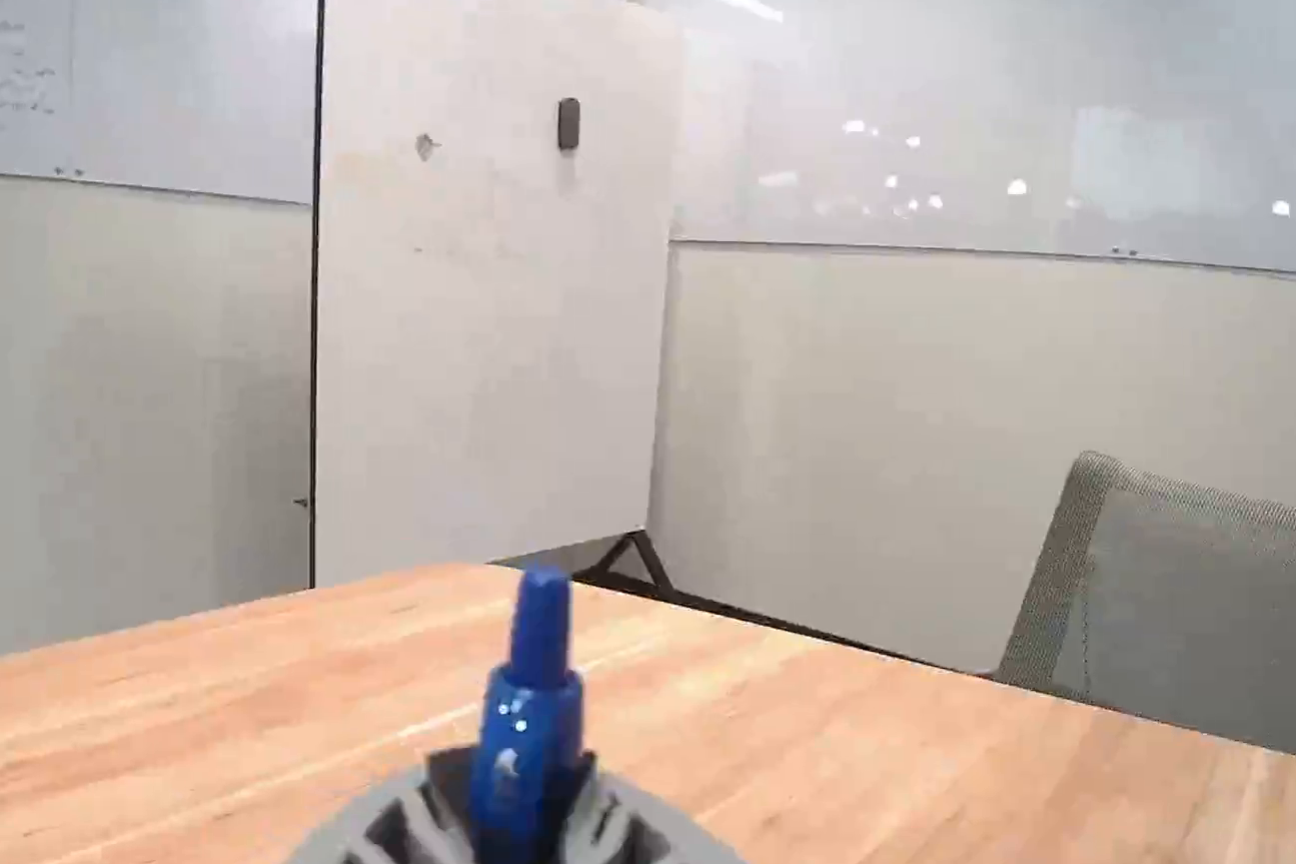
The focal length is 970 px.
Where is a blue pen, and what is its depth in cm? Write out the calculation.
Location: (512, 851)
Edge pixels: (475, 751), (576, 771)
Span in pixels = √((576 - 475)² + (771 - 751)²) = 103 px
True span ≈ 1.2 cm
Distance from the camera = focal length · true span / span in pixels = 970 · 1.2 / 103 = 11.3 cm
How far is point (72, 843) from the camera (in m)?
0.493
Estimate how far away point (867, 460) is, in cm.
260.7
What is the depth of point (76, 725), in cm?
62.5
